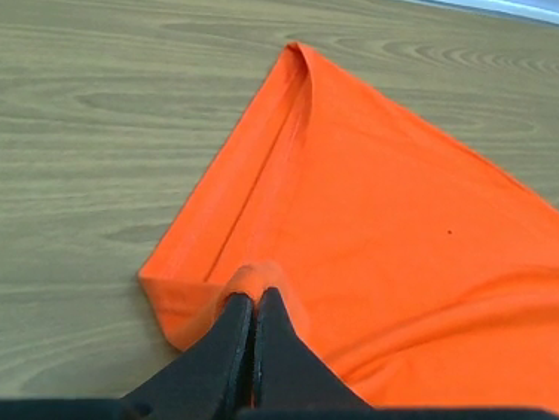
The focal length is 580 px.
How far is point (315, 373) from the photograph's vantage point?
89 millimetres

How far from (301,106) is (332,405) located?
36.1 cm

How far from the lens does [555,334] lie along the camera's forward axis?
1.336 feet

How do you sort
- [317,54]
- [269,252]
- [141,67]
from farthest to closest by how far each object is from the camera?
[317,54]
[141,67]
[269,252]

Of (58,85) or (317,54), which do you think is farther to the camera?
(317,54)

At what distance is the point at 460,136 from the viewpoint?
1.566ft

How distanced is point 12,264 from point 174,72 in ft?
0.559

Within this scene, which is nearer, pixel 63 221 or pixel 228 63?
pixel 63 221

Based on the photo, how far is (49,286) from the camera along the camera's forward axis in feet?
0.965

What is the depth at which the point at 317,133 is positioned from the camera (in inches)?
16.33

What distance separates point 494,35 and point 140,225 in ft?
1.378

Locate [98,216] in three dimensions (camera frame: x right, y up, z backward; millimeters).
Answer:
(-100, -4, -323)

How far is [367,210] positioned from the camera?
399 mm

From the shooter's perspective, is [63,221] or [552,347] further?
[552,347]

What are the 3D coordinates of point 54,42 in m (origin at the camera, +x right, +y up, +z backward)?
(-0.142, 0.106, -0.370)

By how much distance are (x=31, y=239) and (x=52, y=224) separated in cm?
1.4

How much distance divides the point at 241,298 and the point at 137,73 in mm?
284

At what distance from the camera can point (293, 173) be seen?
38.9 cm

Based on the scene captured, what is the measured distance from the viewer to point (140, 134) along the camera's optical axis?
360 millimetres

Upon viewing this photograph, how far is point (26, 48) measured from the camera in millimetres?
360

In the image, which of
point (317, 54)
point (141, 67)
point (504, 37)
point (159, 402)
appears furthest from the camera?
point (504, 37)

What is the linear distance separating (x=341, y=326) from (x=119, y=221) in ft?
0.468

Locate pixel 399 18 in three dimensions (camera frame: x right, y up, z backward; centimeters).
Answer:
(10.7, 17.1, -52.4)
